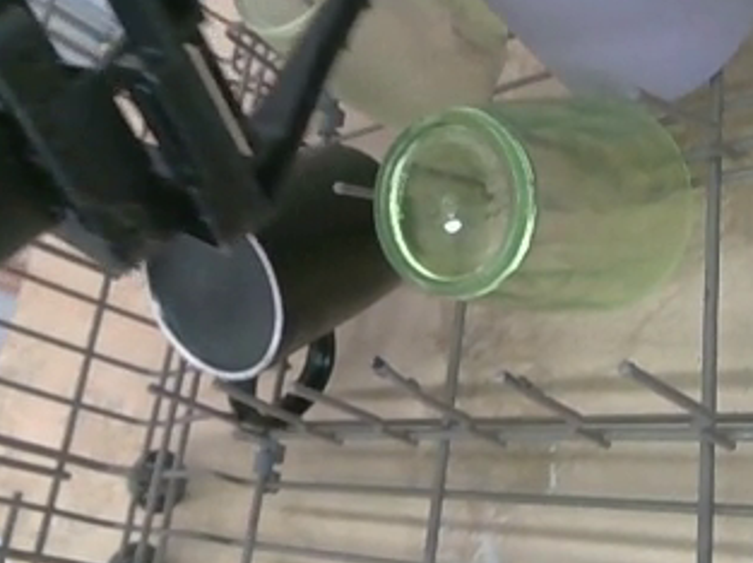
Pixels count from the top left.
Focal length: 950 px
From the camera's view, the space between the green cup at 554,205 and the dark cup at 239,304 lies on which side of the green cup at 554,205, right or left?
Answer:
left
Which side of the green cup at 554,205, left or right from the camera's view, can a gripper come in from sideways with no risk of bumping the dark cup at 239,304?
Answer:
right
